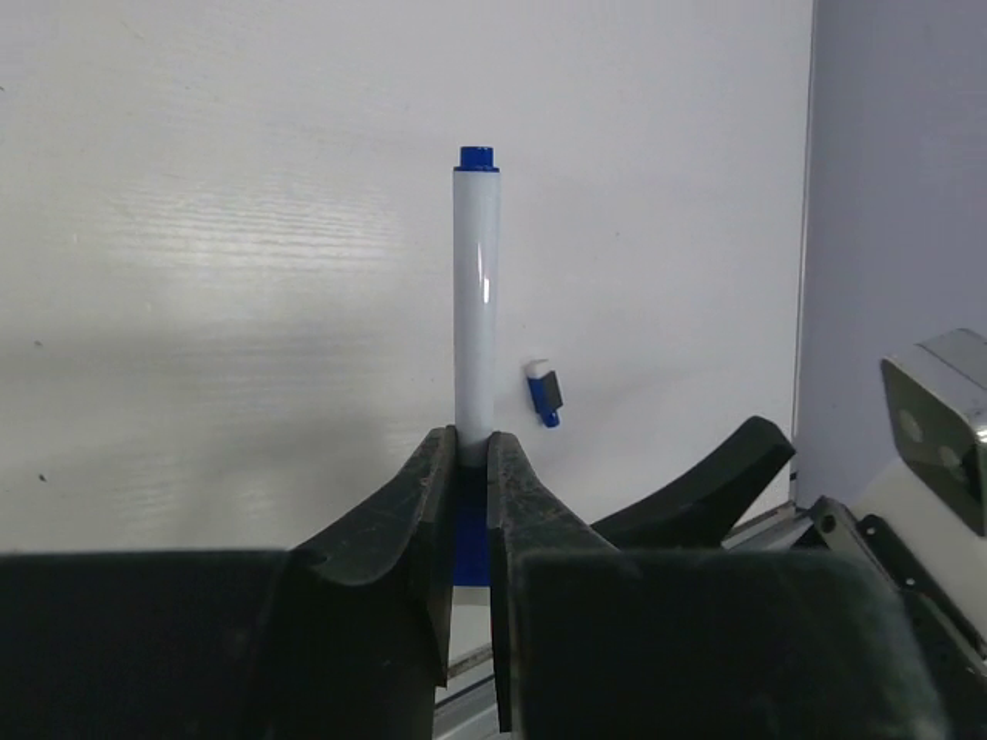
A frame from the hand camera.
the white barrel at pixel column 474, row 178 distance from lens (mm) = 128
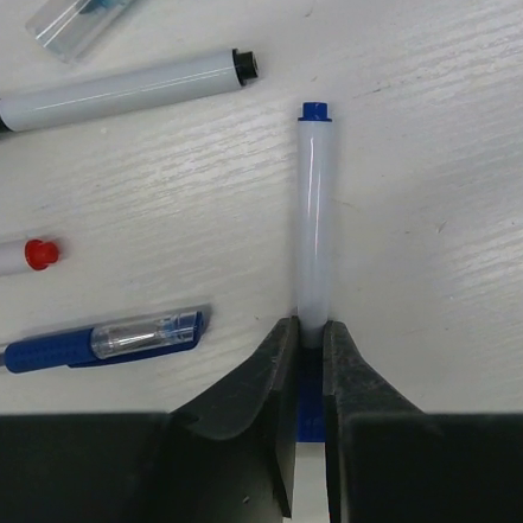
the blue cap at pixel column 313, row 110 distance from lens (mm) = 129
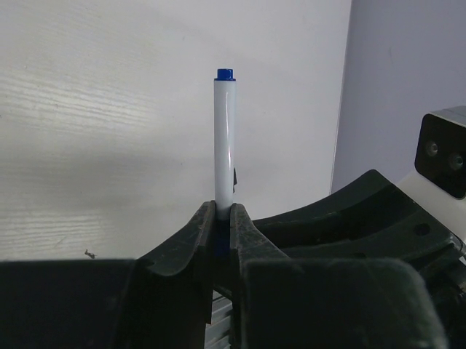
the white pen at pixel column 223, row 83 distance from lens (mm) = 125
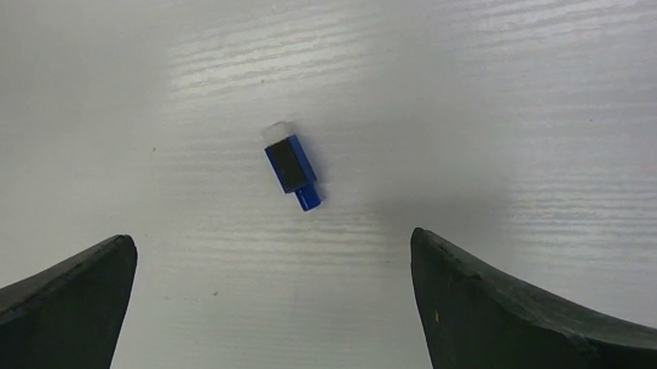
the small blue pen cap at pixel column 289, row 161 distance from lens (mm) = 206
